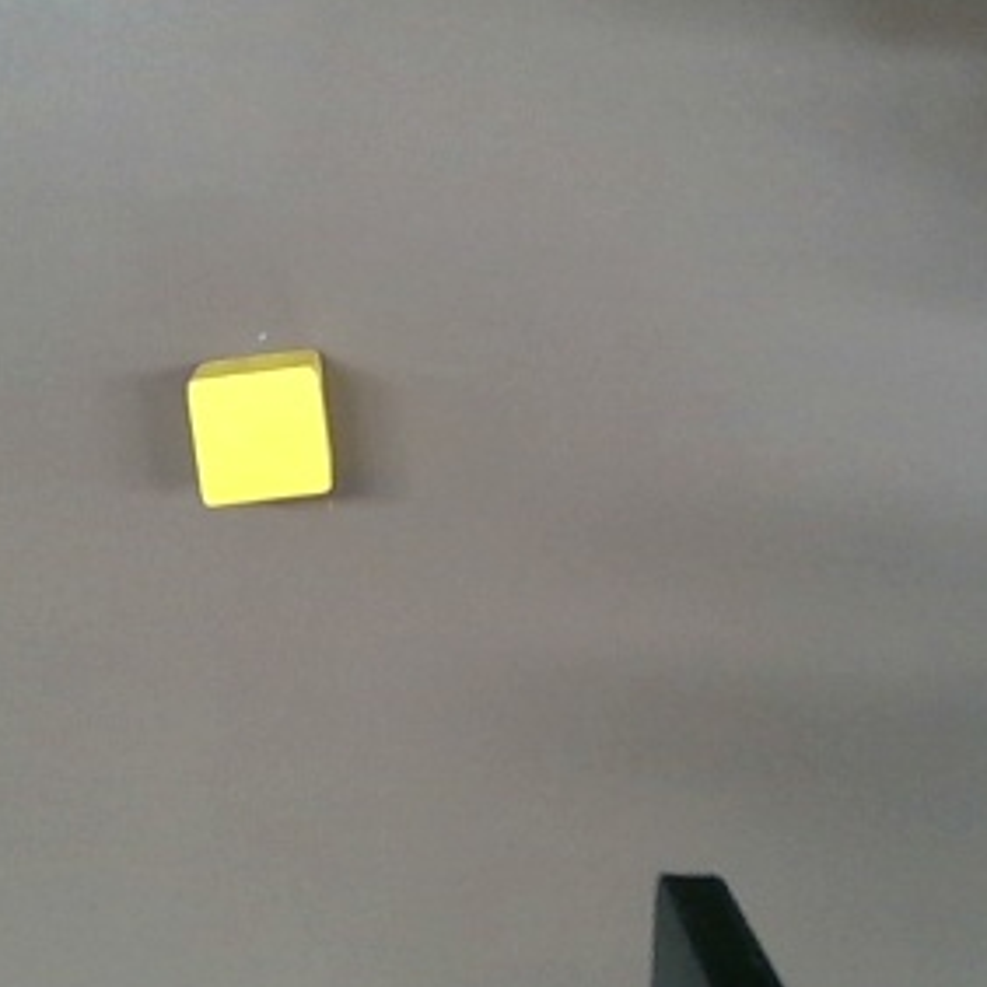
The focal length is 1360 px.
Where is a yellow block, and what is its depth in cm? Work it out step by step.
Position in the image: (253, 407)
Opposite edges: (252, 359), (268, 498)
Apparent size = sqrt((268 - 252)^2 + (498 - 359)^2) = 140 px
Actual size: about 5.3 cm
Distance = focal length * actual size / apparent size = 1360 * 5.3 / 140 = 51.5 cm
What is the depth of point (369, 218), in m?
0.544
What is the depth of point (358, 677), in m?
0.582
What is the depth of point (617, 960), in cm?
60.3
